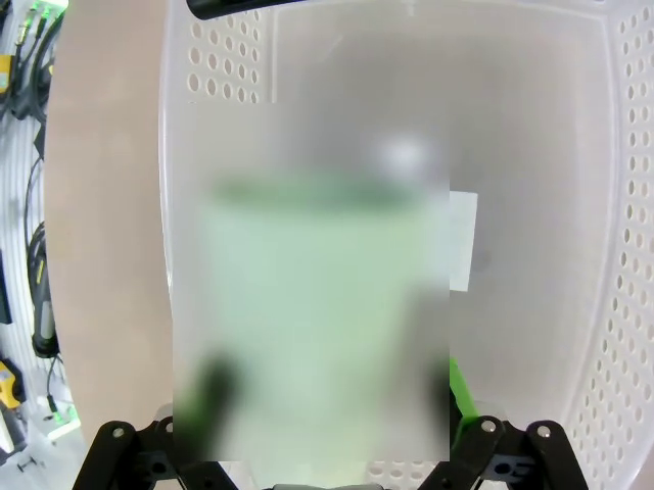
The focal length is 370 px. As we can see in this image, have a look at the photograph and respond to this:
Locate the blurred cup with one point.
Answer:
[312, 307]

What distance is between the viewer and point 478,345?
19.0cm

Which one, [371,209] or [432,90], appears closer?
[371,209]

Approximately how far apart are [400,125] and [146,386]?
0.261 metres

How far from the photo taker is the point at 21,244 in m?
0.496

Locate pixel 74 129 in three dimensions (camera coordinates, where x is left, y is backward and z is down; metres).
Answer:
(0.212, -0.245, -0.107)

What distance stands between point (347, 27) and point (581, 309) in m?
0.205

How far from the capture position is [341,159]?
19.4cm

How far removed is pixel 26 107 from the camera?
1.352 feet

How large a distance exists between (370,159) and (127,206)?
17.3cm

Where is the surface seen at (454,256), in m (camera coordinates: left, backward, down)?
(-0.064, -0.185, -0.001)

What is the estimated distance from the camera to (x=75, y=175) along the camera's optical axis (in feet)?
0.821

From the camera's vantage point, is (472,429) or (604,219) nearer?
(472,429)

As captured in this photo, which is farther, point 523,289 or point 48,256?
point 48,256

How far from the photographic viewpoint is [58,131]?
251mm

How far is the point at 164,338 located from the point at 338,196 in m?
0.190

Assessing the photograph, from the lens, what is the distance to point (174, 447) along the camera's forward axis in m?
0.087

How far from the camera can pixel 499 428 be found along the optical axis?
0.091 meters
